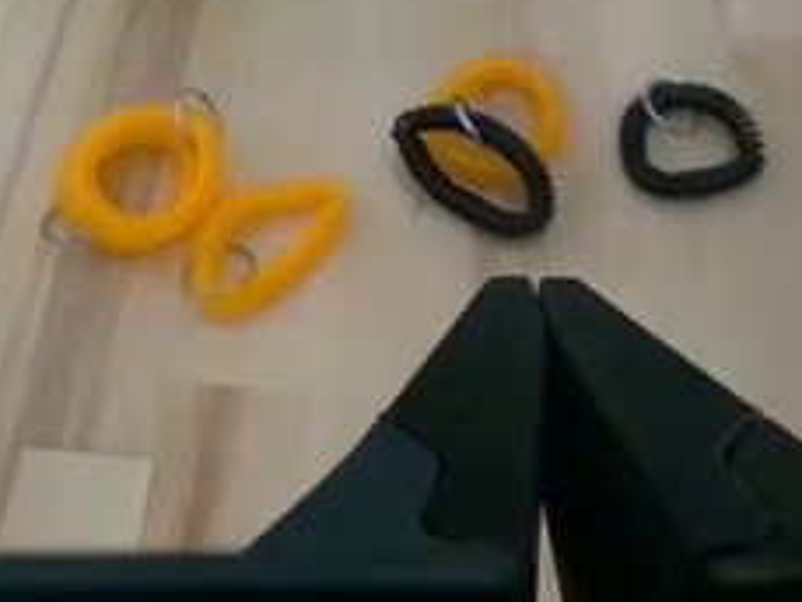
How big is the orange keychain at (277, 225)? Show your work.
Physical span ≈ 6.0 cm
Edges: (198, 305), (324, 179)
Apparent span = √((324 - 198)² + (305 - 179)²) = 178 px
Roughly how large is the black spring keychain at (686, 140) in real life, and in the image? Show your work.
Physical span ≈ 5.1 cm
Edges: (621, 140), (761, 140)
Apparent span = 761 - 621 = 140 px
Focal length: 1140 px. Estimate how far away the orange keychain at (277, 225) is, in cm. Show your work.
Distance = focal length × physical span / apparent span = 1140 × 6.0 / 178 = 38.4 cm
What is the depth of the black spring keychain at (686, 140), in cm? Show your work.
Distance = focal length × physical span / apparent span = 1140 × 5.1 / 140 = 41.5 cm
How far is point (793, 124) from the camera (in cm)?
42.2
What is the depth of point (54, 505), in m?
0.346
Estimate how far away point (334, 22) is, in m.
0.437
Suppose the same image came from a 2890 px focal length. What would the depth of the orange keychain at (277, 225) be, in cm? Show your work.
Distance = focal length × physical span / apparent span = 2890 × 6.0 / 178 = 97.4 cm
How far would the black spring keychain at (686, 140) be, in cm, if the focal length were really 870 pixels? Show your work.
Distance = focal length × physical span / apparent span = 870 × 5.1 / 140 = 31.7 cm
